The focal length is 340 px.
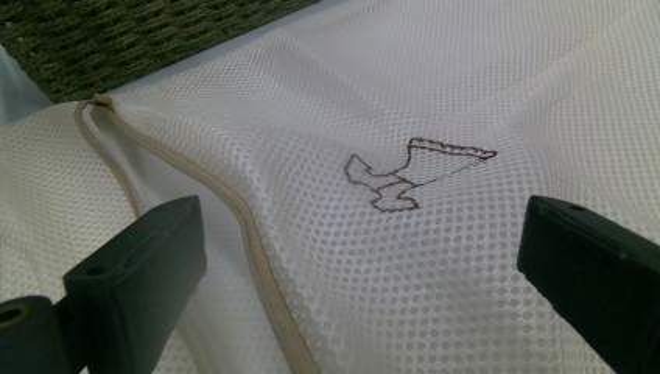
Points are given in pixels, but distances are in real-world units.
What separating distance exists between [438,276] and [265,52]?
215 millimetres

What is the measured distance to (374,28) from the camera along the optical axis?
0.284 m

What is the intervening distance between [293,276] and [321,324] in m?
0.017

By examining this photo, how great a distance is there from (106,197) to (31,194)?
3.6cm

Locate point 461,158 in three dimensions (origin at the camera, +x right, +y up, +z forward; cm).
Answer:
(7.2, 1.5, 18.4)

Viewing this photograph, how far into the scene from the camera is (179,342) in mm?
139

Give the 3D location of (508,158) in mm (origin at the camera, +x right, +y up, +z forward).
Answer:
(87, 14, 164)

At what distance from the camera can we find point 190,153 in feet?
0.497

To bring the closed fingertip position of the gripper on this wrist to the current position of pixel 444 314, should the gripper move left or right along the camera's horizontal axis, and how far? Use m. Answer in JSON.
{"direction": "right", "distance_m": 0.031}

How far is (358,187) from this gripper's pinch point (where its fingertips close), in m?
0.042

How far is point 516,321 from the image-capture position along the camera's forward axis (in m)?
0.113

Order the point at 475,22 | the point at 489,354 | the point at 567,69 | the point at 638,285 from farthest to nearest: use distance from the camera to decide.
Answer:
the point at 475,22
the point at 567,69
the point at 489,354
the point at 638,285

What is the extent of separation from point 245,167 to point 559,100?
0.205m

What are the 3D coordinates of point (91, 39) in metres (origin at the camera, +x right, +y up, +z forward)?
(-0.168, 0.104, 0.237)

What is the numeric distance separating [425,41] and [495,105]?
3.41 inches

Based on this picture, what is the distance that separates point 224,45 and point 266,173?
208mm

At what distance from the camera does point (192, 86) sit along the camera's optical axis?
0.247 metres

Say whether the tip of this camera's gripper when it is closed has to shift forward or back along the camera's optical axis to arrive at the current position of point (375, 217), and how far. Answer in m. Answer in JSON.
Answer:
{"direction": "forward", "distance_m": 0.027}

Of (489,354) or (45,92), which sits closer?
(489,354)

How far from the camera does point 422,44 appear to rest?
0.265m

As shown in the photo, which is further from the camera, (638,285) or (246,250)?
(246,250)

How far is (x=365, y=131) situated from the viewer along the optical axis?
207 millimetres

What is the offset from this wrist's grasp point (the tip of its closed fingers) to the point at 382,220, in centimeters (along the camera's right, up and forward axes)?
(1.3, -0.7, 2.6)

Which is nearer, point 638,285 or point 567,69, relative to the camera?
point 638,285

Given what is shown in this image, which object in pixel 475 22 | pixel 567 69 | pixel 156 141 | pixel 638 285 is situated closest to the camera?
pixel 638 285

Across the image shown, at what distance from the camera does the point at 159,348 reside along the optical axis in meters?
0.071

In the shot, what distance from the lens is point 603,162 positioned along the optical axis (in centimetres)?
18.3
